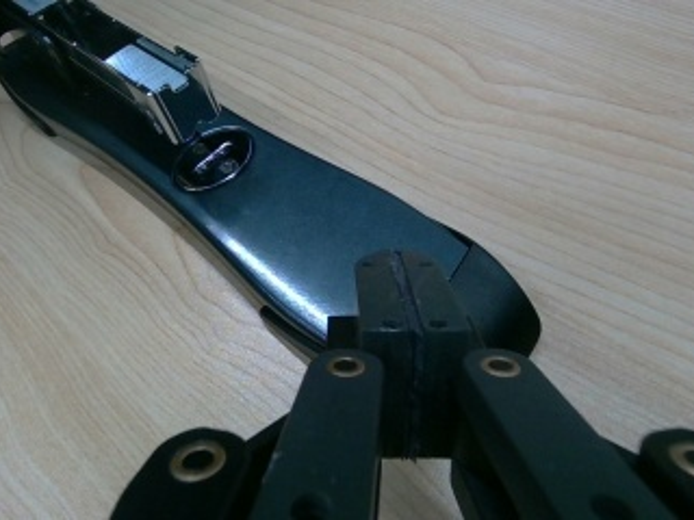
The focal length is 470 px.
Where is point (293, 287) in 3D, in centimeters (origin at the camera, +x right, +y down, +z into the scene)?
(-1.4, 0.7, 12.4)

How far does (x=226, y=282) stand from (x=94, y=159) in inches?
3.35

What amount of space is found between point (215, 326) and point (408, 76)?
0.398 ft

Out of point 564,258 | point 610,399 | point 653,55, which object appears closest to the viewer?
point 610,399

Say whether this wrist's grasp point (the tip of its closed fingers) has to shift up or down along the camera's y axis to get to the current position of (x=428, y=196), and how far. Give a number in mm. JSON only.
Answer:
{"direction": "up", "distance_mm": 29}

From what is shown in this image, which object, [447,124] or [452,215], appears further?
[447,124]

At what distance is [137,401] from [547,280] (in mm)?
117

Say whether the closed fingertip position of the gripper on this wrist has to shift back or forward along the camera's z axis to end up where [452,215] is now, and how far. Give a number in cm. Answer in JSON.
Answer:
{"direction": "forward", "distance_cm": 3.5}

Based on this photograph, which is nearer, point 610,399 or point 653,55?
point 610,399

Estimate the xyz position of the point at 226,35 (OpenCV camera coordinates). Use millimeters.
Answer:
(-55, -104, 217)

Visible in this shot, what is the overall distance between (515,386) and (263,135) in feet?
0.39

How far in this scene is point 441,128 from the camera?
0.552 ft

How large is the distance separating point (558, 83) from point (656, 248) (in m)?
0.08

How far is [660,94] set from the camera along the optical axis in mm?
164

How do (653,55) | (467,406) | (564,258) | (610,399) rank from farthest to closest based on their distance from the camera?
(653,55)
(564,258)
(610,399)
(467,406)

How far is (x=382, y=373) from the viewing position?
0.226ft

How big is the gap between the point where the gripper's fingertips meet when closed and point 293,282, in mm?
27

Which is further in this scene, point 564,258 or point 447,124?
point 447,124

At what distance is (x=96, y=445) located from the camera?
0.400 feet

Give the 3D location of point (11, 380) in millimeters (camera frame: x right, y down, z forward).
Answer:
(-96, 35, 135)

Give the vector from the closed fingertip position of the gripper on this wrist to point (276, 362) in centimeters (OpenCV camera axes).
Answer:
(-2.9, 2.0, 1.6)

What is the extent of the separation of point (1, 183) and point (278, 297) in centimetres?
13.4

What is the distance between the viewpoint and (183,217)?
0.482 feet

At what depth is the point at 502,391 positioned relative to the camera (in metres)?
0.06

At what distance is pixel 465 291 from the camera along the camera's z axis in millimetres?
102

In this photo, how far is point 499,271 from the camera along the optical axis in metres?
0.11

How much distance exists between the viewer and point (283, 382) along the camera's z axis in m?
0.12
